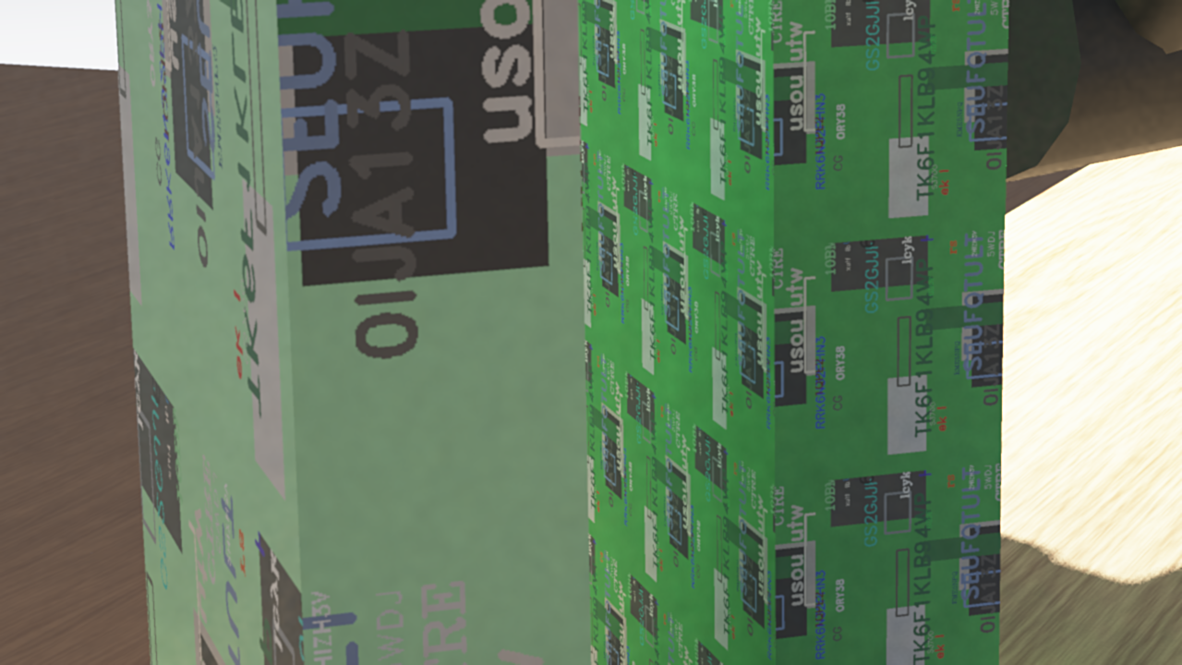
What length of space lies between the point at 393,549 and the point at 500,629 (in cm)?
2.6

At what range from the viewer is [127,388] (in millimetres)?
3755

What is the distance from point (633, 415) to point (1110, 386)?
1.349ft

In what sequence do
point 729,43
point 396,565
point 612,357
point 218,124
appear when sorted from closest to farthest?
point 396,565 → point 218,124 → point 729,43 → point 612,357

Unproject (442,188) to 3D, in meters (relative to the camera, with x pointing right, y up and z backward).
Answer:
(-0.026, 0.025, -0.520)

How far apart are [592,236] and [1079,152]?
0.19 m

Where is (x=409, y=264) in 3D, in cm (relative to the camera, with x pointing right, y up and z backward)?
(-3.1, 1.2, -52.1)

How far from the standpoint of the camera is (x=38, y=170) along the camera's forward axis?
17.163 feet

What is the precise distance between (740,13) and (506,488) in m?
0.15

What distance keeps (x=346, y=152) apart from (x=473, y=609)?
86mm

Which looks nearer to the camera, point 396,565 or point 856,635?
point 396,565

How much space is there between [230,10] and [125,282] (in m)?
3.85

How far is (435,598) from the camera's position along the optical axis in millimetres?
536

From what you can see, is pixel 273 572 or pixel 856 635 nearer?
pixel 273 572

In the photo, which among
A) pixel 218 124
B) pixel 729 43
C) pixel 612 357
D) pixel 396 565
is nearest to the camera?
pixel 396 565

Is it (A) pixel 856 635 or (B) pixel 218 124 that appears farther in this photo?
(A) pixel 856 635

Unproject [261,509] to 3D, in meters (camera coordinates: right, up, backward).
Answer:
(-0.061, -0.033, -0.560)

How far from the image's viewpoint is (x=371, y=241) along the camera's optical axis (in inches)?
20.41

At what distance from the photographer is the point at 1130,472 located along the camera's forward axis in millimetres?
1007

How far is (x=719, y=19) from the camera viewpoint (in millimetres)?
660

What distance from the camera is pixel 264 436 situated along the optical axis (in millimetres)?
550

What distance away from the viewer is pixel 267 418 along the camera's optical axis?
0.55 metres

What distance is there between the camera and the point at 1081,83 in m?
0.86
